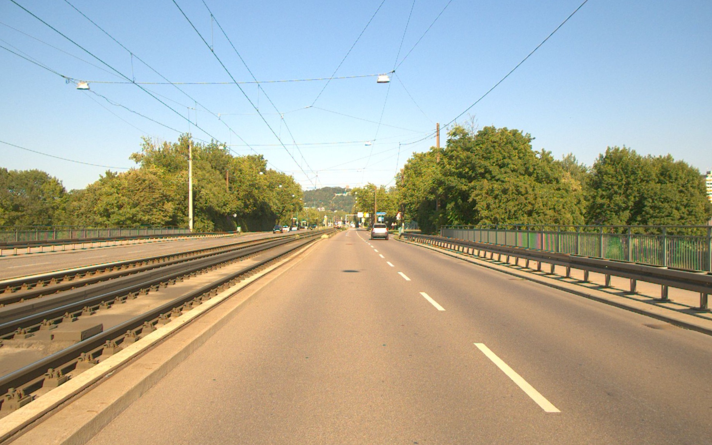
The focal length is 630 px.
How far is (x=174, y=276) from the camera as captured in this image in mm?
15726

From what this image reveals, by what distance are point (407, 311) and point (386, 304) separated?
3.08 ft

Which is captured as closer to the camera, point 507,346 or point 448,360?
point 448,360

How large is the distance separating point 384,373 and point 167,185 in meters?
77.7

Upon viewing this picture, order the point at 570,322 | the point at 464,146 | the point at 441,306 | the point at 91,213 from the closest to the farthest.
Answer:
the point at 570,322, the point at 441,306, the point at 464,146, the point at 91,213

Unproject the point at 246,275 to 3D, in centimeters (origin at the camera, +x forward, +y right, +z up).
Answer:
(1706, -296, -137)

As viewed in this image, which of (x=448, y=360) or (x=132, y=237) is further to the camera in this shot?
(x=132, y=237)

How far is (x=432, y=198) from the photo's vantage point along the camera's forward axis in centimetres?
7386

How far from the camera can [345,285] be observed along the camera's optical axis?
15092 mm

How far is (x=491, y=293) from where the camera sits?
1390cm

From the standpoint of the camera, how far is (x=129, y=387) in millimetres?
5400

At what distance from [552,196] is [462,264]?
115 feet

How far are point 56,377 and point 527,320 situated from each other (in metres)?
6.97

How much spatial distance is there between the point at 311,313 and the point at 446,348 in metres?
3.44

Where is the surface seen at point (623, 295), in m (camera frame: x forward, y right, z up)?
(13.02, 5.56, -1.45)

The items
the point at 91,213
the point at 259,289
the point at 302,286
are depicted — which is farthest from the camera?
the point at 91,213

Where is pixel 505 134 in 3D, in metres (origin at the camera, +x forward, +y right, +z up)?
(61.00, 14.60, 8.16)

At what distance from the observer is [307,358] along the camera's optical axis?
7189 millimetres

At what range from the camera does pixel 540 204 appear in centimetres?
5197

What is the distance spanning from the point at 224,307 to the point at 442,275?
976 centimetres

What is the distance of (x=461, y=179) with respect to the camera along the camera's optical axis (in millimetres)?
59197

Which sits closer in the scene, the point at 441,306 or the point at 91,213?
the point at 441,306

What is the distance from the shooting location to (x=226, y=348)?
770cm
